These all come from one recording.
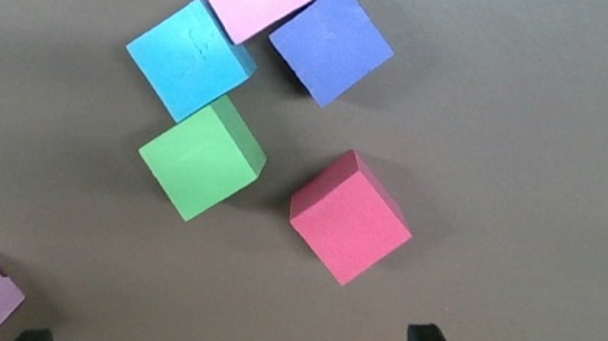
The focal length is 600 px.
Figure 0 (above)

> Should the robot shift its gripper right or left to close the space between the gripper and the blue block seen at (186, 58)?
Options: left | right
left
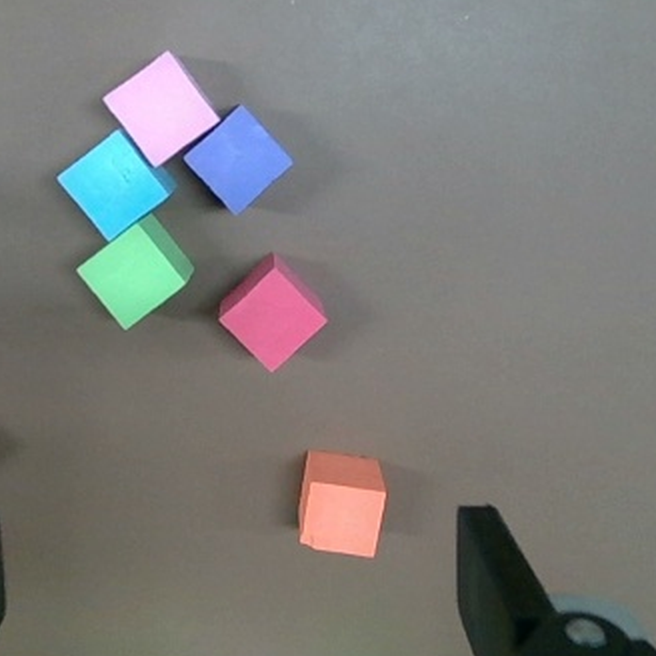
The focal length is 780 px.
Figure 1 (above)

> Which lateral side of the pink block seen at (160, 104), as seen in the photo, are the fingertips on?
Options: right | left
right
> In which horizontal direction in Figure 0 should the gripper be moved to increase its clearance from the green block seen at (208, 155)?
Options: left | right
right
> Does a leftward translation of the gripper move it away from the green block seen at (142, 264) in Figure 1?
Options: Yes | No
No
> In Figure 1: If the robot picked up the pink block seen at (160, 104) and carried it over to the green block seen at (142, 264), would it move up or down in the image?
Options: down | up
down
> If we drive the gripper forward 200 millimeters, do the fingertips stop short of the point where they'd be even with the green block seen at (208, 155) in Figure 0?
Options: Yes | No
Yes
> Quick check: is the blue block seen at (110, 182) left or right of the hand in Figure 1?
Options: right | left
left
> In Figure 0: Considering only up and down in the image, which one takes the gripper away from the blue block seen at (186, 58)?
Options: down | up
down
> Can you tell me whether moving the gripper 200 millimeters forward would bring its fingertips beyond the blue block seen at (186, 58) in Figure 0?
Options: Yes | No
No
